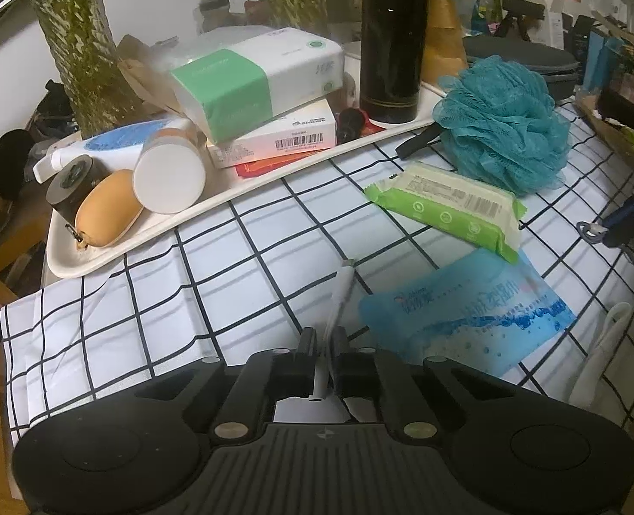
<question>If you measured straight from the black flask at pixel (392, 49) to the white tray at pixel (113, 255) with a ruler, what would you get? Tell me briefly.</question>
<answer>Close to 0.293 m.</answer>
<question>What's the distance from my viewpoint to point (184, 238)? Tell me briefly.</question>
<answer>0.219 m from the camera.</answer>
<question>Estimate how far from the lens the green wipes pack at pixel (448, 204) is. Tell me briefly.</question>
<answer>0.192 m or so.</answer>
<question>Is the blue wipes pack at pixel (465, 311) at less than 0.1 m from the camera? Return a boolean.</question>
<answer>false</answer>
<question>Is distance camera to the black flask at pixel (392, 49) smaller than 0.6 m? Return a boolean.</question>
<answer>true</answer>
